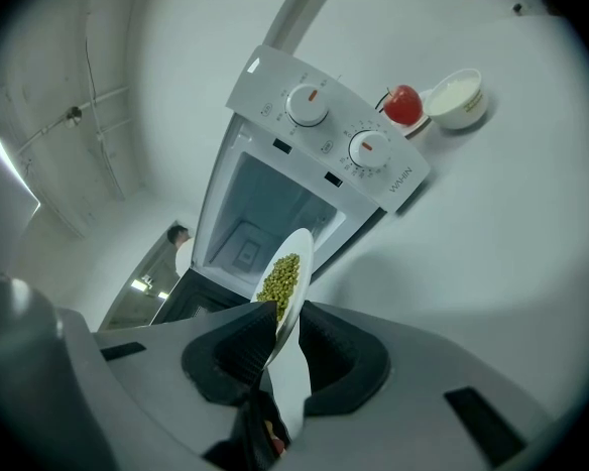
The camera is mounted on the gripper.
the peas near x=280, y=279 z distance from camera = 146 millimeters.
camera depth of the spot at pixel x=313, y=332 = 94 millimeters.
